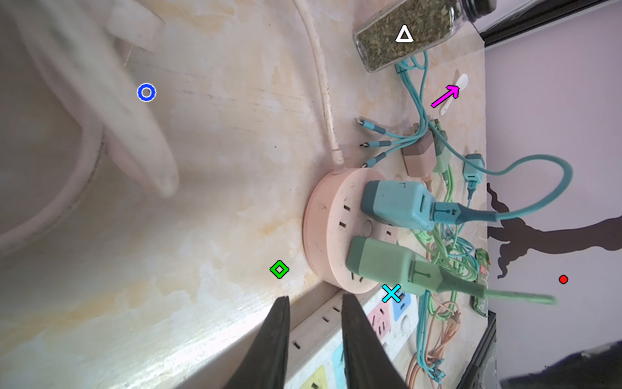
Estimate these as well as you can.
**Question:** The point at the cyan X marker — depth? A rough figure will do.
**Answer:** Around 21 centimetres

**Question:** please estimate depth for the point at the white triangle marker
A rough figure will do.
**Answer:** Around 19 centimetres

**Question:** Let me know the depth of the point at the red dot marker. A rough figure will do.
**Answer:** Around 53 centimetres

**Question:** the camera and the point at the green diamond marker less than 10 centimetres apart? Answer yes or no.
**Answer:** No

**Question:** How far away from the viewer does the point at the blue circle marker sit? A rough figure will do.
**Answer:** Around 11 centimetres

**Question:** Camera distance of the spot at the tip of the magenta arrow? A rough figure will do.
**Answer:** Around 40 centimetres

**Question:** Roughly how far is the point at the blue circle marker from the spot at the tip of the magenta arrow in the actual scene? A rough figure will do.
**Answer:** Around 47 centimetres

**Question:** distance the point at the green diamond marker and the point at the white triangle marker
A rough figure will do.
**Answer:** Around 21 centimetres

